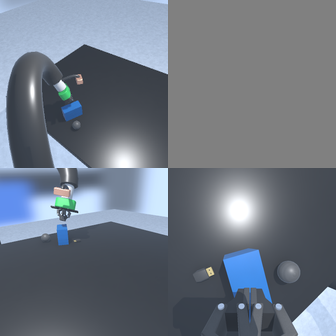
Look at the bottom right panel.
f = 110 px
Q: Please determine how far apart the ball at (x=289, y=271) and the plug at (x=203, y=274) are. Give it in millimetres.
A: 140 millimetres
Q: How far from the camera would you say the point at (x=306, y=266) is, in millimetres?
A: 231 millimetres
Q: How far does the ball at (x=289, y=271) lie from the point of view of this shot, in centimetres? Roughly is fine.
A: 18 centimetres
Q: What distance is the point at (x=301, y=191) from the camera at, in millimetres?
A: 218 millimetres
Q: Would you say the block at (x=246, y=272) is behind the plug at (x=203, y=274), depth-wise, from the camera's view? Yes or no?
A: No
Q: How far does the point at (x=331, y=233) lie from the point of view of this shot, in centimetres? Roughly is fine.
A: 24 centimetres
